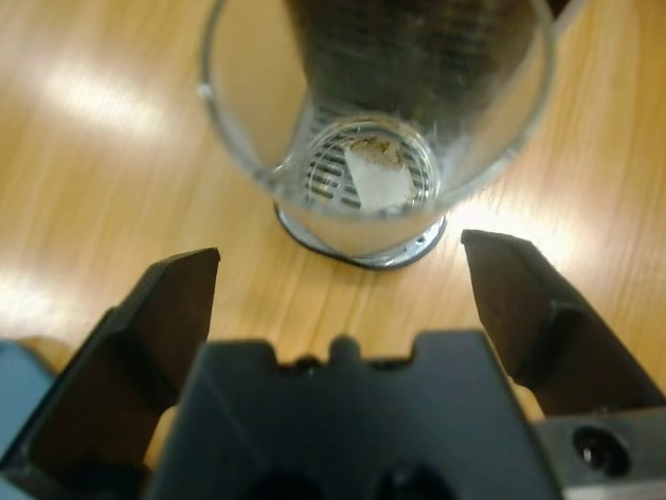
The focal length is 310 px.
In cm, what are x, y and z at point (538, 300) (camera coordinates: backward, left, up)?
(-7.5, -5.0, -1.2)

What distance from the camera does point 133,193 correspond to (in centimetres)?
18.7

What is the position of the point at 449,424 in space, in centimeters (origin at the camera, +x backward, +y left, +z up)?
(-4.3, -1.7, -2.5)

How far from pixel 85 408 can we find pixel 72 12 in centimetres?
26.9

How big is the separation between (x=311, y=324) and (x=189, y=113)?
0.466 ft

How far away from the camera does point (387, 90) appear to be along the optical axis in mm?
139

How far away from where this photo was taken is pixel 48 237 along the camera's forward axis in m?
0.187

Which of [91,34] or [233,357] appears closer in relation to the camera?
[233,357]

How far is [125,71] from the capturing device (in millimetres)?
200

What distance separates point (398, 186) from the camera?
14.7 centimetres

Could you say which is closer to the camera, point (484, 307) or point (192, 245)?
point (484, 307)

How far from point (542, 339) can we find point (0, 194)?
28.8cm

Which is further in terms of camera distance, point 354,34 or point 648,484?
point 354,34

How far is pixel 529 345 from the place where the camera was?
0.076 meters

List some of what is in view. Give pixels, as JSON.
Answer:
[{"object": "glass", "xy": [378, 123]}]

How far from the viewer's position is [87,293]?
180 millimetres

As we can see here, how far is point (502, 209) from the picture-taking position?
0.168 meters

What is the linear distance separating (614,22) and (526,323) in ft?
0.706
